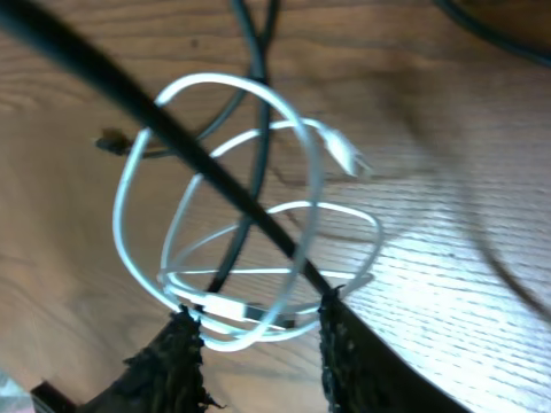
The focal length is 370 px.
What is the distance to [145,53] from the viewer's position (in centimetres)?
24.7

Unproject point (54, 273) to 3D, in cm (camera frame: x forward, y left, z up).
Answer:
(41.0, 25.5, -7.7)

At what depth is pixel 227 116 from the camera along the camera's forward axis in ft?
0.730

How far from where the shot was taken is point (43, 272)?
427mm

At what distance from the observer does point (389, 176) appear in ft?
0.592

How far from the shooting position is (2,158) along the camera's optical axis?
0.414m

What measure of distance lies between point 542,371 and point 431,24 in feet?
0.502

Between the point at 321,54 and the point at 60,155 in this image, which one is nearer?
the point at 321,54

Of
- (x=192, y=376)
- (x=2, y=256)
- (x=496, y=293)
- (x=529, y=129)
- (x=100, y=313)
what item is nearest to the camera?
(x=192, y=376)

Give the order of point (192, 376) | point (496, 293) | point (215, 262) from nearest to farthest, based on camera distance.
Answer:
point (192, 376), point (496, 293), point (215, 262)

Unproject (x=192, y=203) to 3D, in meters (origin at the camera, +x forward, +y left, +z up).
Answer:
(0.258, 0.059, 0.002)

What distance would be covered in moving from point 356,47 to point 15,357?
2.241ft

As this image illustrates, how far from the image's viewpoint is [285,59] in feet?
0.634

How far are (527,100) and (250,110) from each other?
12.8 centimetres

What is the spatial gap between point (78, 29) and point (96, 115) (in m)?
0.067

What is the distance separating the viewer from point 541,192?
151 millimetres

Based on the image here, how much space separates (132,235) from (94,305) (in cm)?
12.5

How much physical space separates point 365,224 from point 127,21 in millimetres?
208

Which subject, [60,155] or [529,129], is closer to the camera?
[529,129]

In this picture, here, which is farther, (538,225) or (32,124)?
(32,124)

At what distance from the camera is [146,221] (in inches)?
11.48

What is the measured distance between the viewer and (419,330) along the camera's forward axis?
0.192 m

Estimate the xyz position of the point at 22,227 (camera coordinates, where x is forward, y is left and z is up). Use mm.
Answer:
(430, 309, -26)
